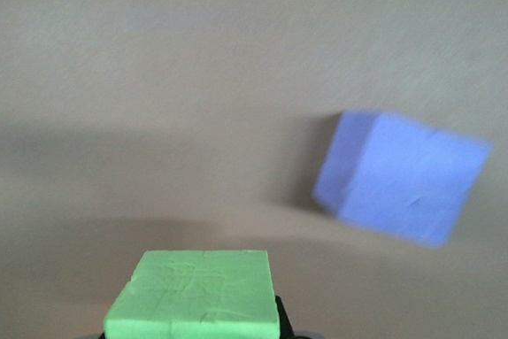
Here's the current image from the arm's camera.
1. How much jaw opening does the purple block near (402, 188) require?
approx. 3.1in
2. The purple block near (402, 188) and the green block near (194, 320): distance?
approx. 5.1in
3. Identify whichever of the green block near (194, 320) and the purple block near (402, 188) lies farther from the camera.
the purple block
